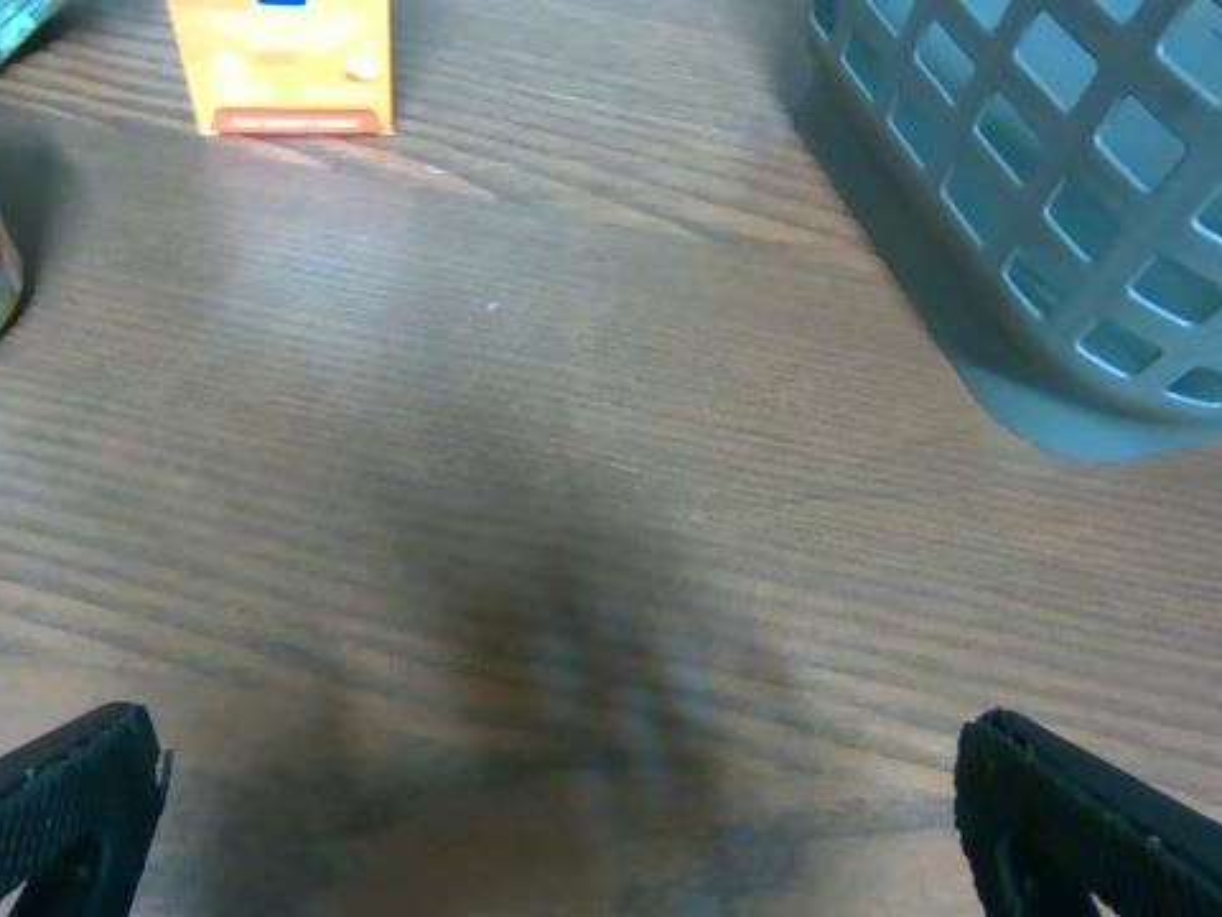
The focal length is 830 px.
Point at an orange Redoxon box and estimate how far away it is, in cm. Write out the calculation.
Pixel: (286, 59)
Edges: (184, 67), (390, 67)
Apparent size = 390 - 184 = 206 px
Actual size: about 6.6 cm
Depth = focal length * actual size / apparent size = 830 * 6.6 / 206 = 26.6 cm
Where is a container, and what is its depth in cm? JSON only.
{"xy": [1113, 278], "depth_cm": 19.8}
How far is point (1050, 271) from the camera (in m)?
0.212
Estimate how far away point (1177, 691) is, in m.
0.223
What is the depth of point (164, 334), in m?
0.239
